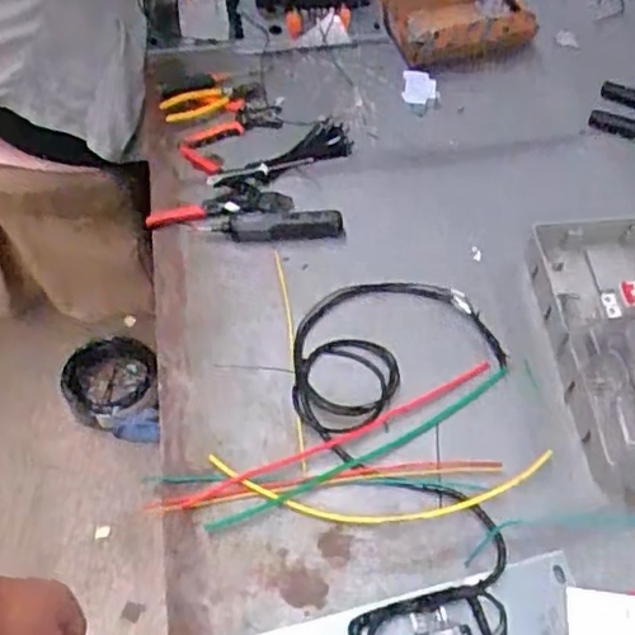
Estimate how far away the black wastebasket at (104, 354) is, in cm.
156.9
